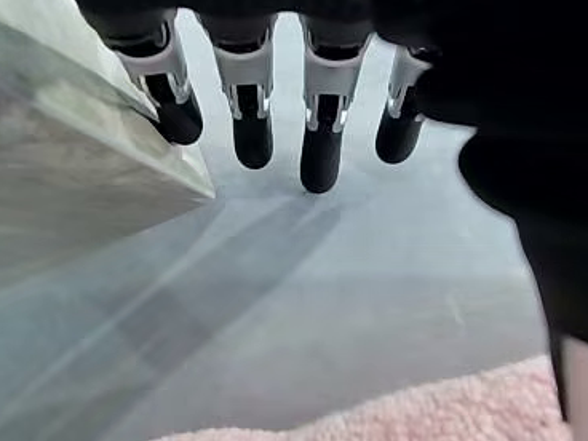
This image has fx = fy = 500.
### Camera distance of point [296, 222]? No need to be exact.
The depth is 20 centimeters.

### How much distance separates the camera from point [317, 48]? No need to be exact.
Looks like 14 centimeters.

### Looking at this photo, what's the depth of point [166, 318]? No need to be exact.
I'd estimate 20 centimeters.

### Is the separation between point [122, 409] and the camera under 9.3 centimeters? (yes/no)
No

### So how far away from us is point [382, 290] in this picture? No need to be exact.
Looks like 19 centimeters.

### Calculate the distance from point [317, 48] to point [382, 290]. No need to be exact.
I get 10 centimeters.

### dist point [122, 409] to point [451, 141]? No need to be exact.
My estimate is 17 centimeters.

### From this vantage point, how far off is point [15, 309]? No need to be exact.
The camera is 21 centimeters from point [15, 309].

